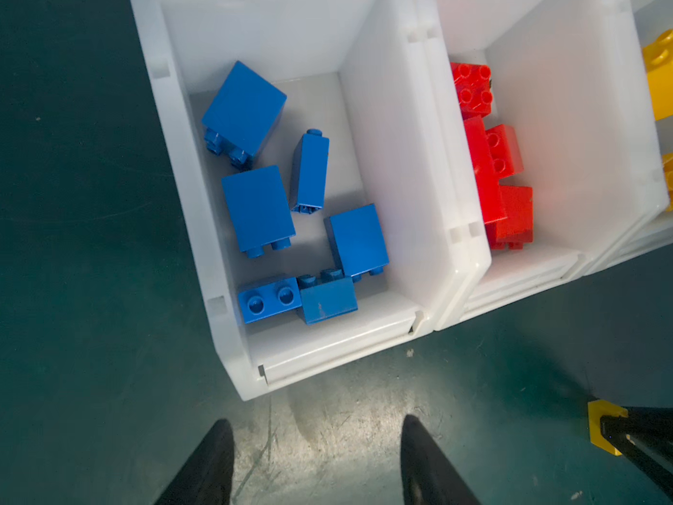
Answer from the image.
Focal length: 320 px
Using column numbers that increase to the right, is the column of the blue brick @ 355,232 the smaller number compared with the small blue lego @ 246,108?
1. no
2. yes
1
Suppose the small blue lego @ 246,108 is dragged straight away from the blue brick @ 355,232. Which way does it move in the camera's view, left or right?
1. left
2. right
1
